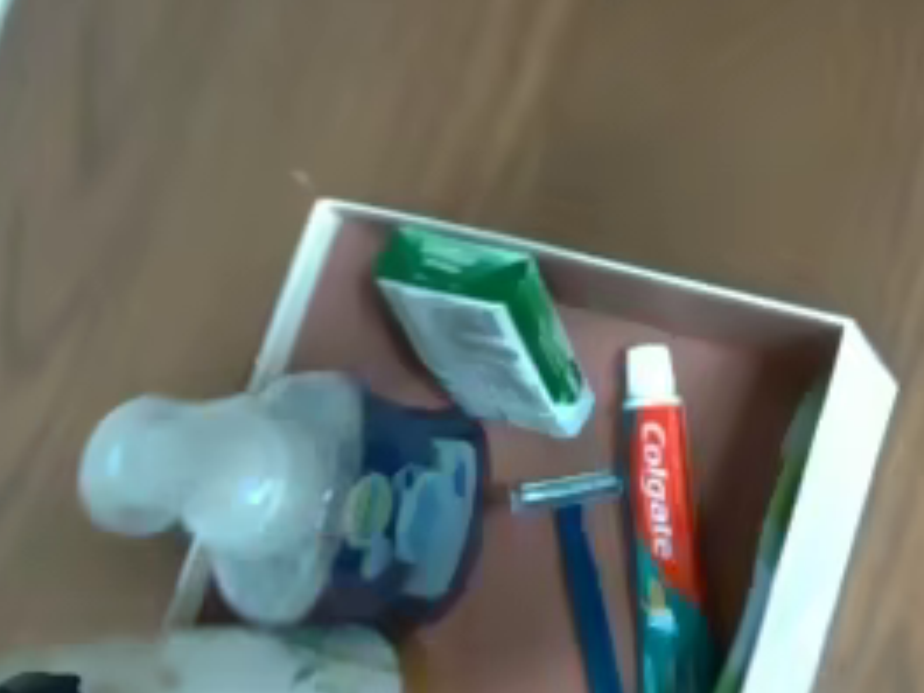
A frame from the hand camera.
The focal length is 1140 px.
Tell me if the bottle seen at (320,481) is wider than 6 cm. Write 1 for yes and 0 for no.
1
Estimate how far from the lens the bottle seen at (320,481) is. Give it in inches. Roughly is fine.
It's about 14 in away.
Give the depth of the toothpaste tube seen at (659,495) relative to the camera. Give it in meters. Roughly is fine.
Looks like 0.40 m.
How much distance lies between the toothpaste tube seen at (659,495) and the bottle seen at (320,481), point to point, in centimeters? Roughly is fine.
~12 cm
